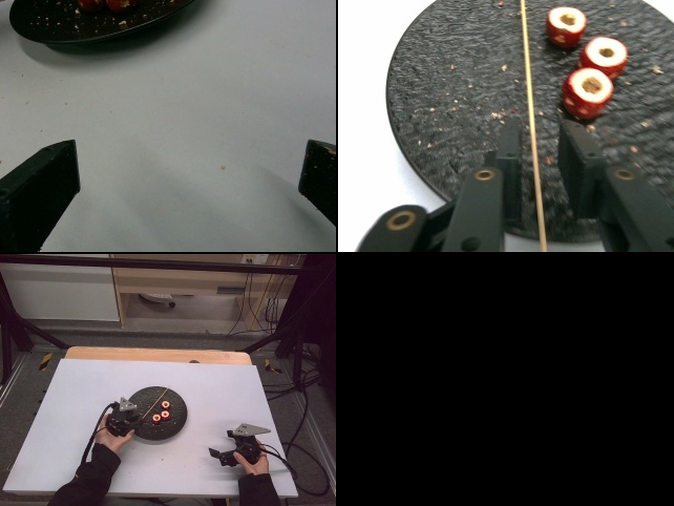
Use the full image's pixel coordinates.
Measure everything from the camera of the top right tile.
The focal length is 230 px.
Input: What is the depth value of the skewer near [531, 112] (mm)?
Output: 144mm.
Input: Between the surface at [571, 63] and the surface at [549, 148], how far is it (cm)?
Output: 7.1cm.
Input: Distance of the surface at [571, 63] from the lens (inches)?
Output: 6.5in.
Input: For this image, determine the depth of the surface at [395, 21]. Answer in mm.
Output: 198mm.
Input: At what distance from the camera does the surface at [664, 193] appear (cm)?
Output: 11.3cm.
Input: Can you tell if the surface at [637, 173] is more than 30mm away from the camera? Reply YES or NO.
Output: YES.
